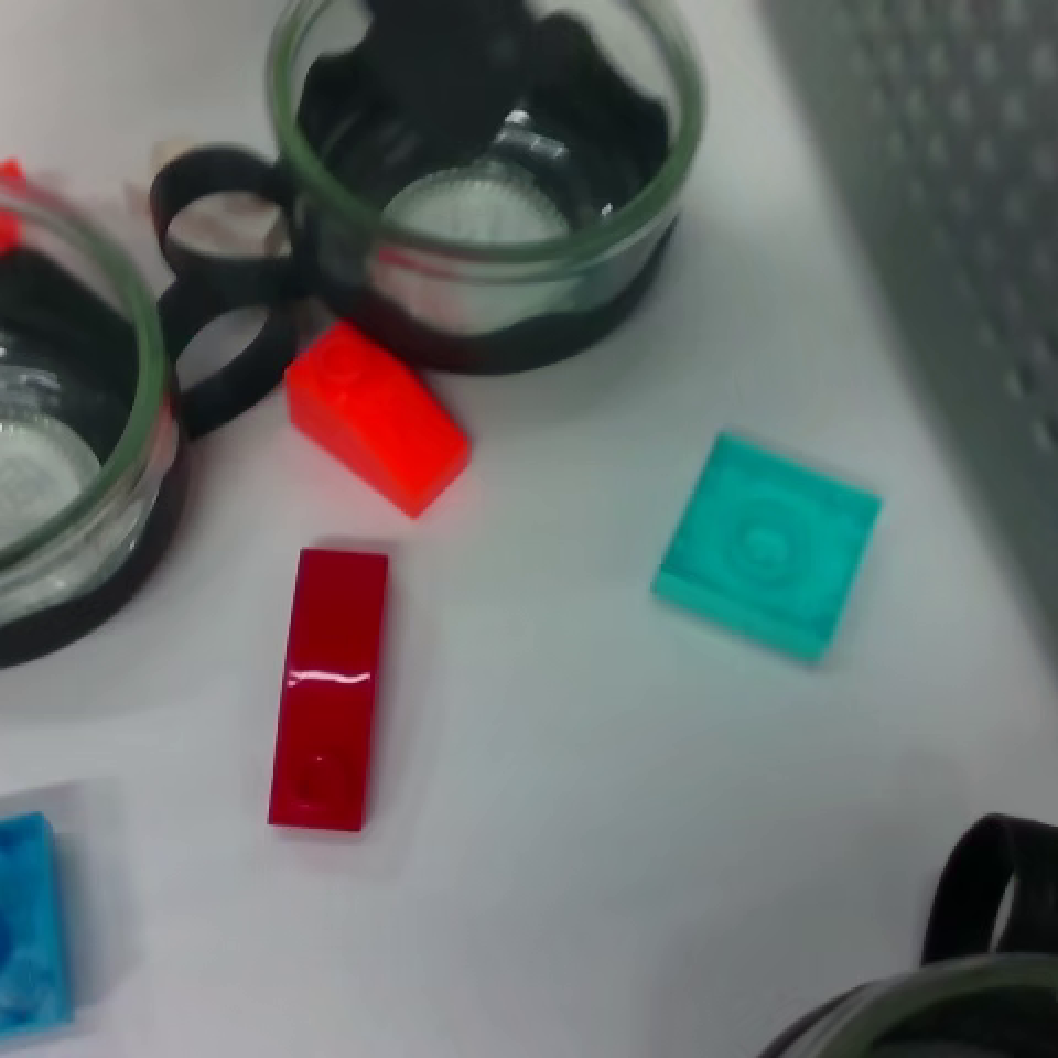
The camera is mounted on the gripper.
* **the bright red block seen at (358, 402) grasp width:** 2.1 centimeters
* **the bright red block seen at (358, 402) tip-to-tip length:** 3.5 centimeters
